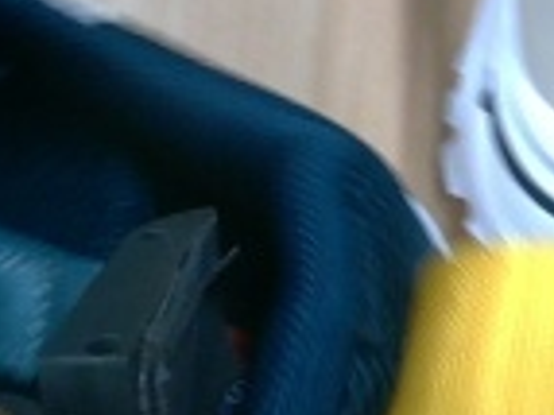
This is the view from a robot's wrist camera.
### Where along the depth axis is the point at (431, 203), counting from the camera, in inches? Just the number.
7.3

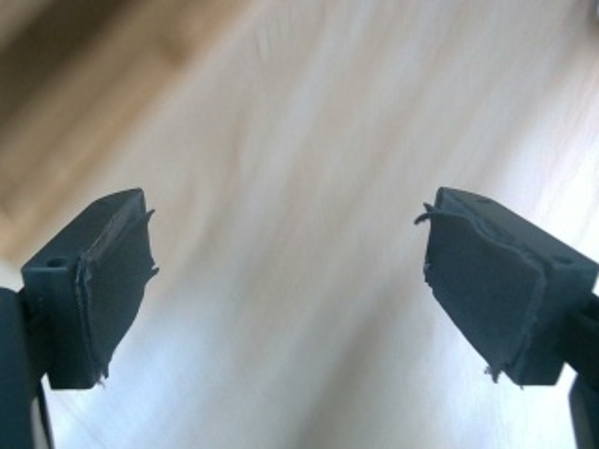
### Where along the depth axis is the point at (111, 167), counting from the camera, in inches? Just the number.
8.5

